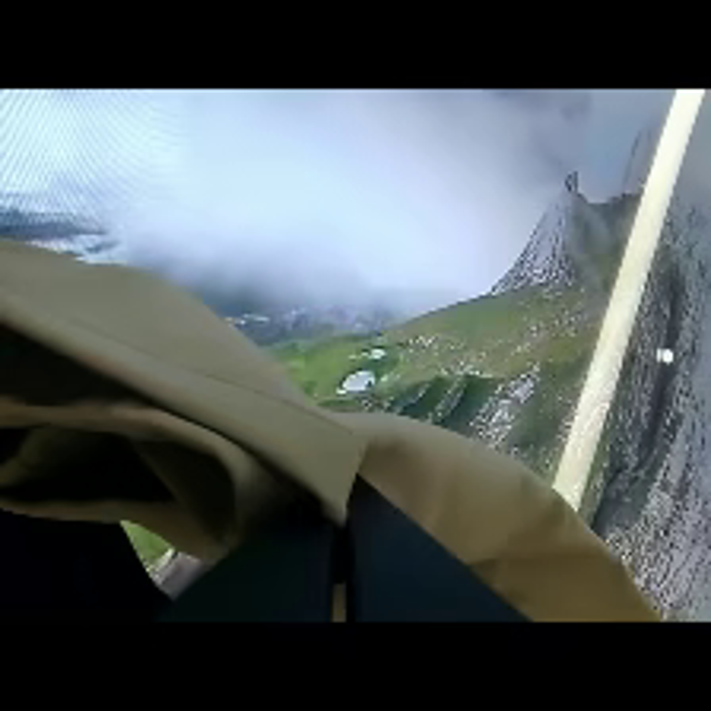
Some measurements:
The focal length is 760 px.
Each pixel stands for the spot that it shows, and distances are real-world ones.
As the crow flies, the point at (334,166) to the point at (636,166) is 201 mm.
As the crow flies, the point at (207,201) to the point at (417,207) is 110 mm.
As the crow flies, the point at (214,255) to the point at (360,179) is 85 mm.
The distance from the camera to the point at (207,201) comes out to 338 mm.
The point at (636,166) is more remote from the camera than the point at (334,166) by 87 mm.
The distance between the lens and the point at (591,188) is 438 mm.
